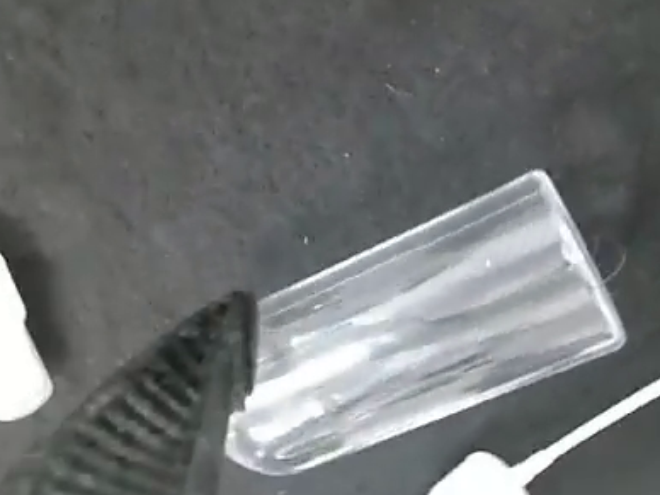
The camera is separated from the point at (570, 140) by 17cm.
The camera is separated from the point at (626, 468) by 22cm.
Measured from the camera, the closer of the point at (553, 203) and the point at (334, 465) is the point at (553, 203).
